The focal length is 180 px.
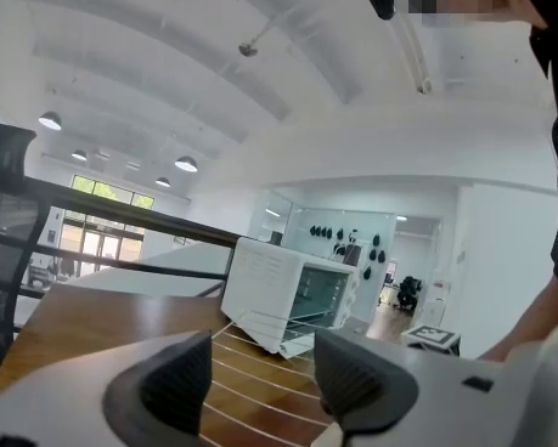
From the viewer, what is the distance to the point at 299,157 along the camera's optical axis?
3148 mm

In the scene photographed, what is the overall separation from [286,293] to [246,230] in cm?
365.8

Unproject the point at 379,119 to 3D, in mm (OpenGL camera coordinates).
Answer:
(1407, 1459, -2270)

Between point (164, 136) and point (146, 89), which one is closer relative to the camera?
point (146, 89)

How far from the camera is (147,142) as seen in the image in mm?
4444

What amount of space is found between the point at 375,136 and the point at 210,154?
4710 mm

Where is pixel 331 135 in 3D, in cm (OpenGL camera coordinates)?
(83.6, 140.5, -278.6)

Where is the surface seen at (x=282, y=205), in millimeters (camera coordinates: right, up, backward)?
(102, 485, -5029)

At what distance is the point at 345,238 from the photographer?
4.27 metres

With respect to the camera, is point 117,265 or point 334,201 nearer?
point 117,265

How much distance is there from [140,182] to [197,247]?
15.822ft

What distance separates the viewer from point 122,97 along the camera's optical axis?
296.3 cm

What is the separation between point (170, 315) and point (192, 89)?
4291 mm

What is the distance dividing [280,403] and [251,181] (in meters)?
3.99

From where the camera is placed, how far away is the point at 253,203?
3977 millimetres

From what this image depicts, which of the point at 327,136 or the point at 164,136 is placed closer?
the point at 327,136

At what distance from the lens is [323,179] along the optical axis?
2698 mm

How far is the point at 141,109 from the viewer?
3.44 m

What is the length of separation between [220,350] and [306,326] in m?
0.33

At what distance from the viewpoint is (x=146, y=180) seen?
5.07m

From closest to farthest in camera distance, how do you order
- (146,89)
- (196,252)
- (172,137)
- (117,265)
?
(117,265) < (196,252) < (146,89) < (172,137)

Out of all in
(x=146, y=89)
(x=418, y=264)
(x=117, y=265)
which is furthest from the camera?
(x=418, y=264)

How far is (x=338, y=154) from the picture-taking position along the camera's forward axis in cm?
260.3
